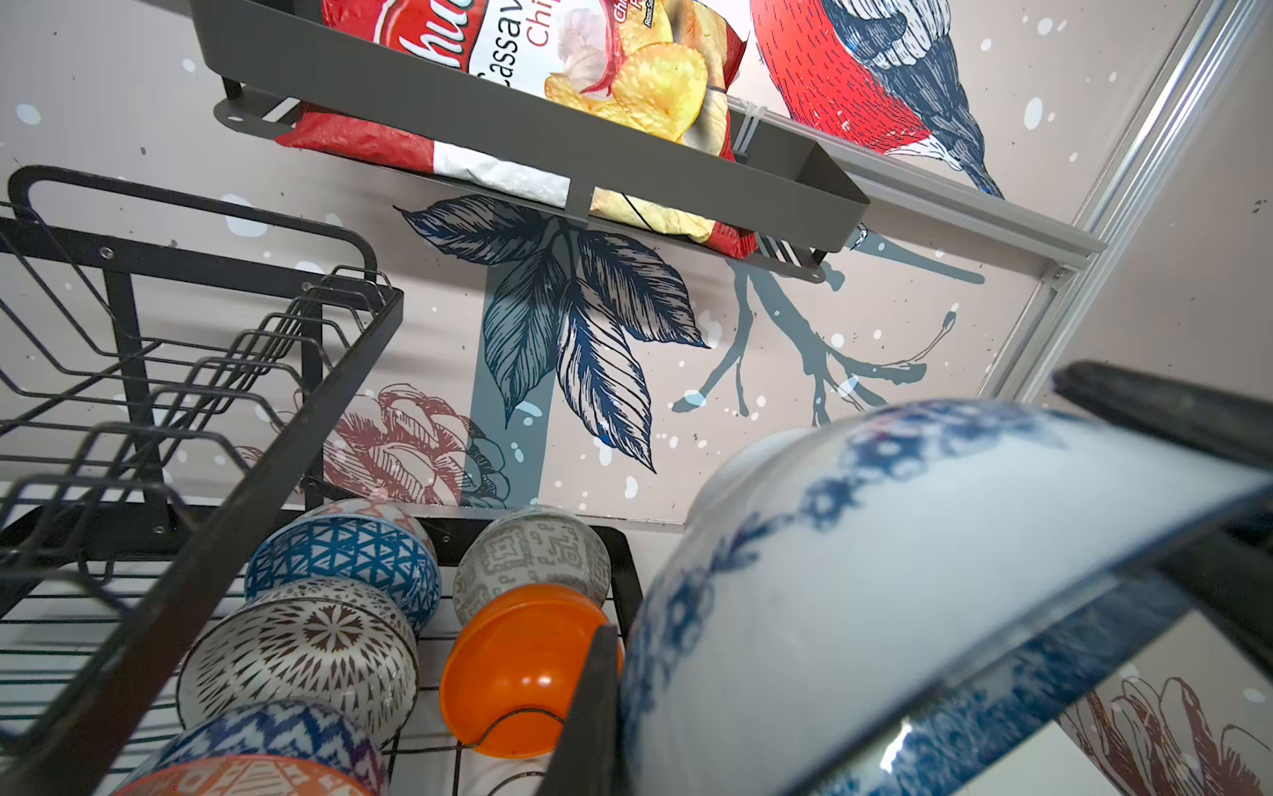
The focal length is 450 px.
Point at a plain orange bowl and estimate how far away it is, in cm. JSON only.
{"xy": [519, 653], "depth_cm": 29.5}
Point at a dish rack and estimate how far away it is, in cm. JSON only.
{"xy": [113, 637], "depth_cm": 8.2}
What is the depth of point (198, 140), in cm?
35.6
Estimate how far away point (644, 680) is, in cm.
6.6
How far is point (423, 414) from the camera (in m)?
0.481
